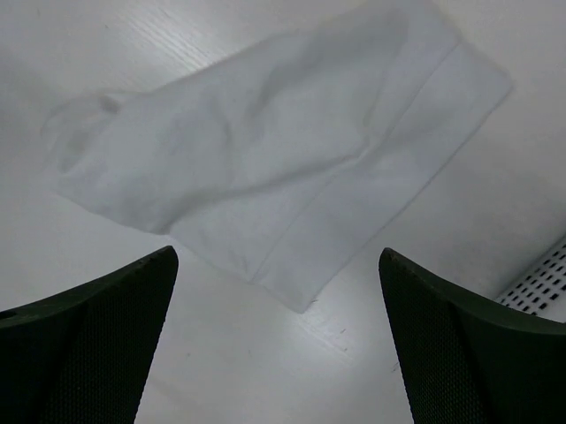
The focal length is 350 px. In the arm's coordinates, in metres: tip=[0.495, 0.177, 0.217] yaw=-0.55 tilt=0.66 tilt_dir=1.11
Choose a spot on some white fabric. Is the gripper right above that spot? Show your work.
White fabric: at (274, 158)
Where the gripper would land: (299, 186)
Error right in the image ≈ -0.025 m
Error up in the image ≈ 0.027 m
Image right, in the arm's axes = (cos(yaw), sin(yaw)) = (cos(-0.55), sin(-0.55)) = (0.853, -0.523)
Image up, in the arm's axes = (-sin(yaw), cos(yaw)) = (0.523, 0.853)
Move = error right * image right + error up * image up = -0.025 * (0.853, -0.523) + 0.027 * (0.523, 0.853) = (-0.007, 0.036) m
New position = tip + move = (0.495, 0.177) + (-0.007, 0.036) = (0.488, 0.213) m
Length of the move = sqrt((-0.007)^2 + 0.036^2) = 0.037 m
Lined up (within 0.02 m)? 0.037 >= 0.02, so no
